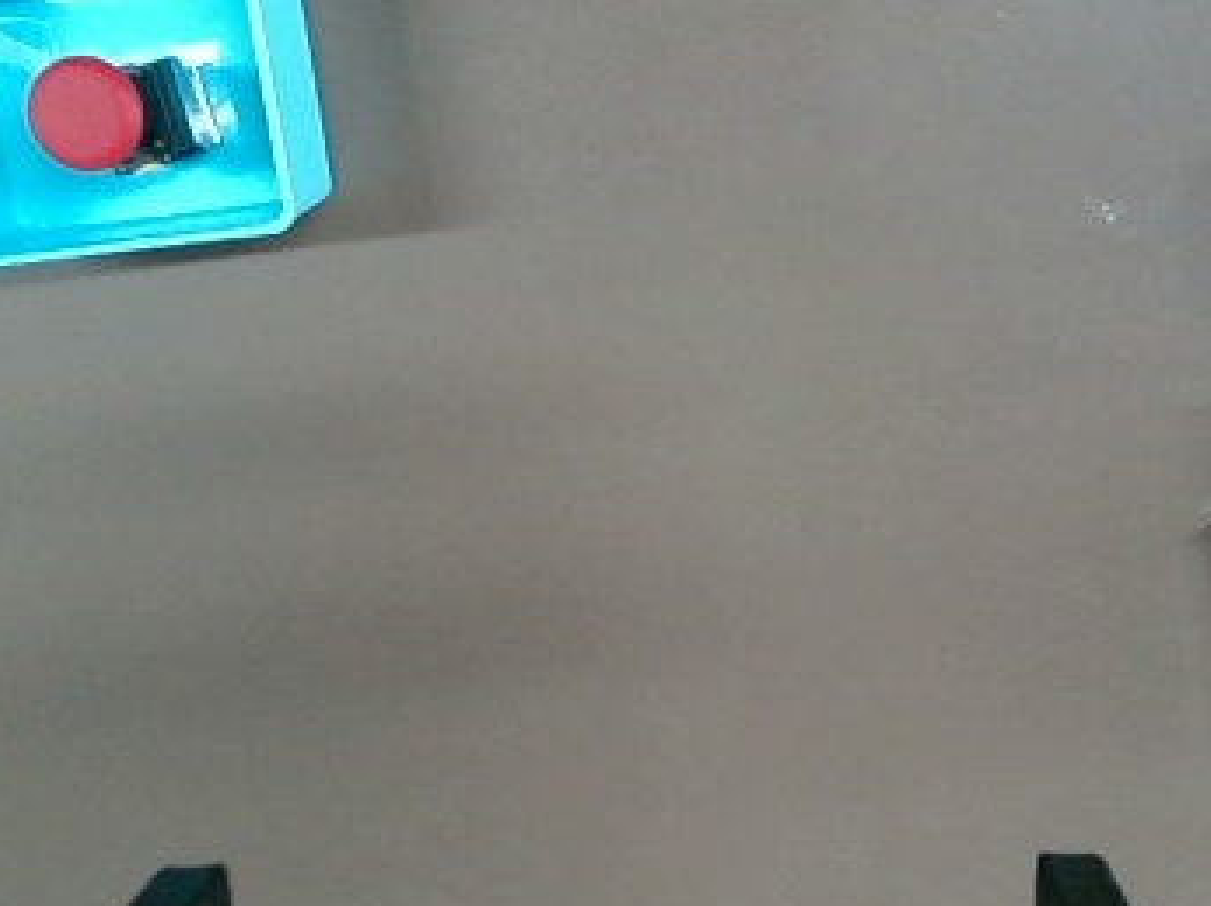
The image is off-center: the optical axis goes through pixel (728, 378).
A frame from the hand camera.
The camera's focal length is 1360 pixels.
Operator: What is the camera-relative position of the red button, in centimetres, with the axes x right, y down, z forward?
Robot: (-21.8, -9.1, 45.5)
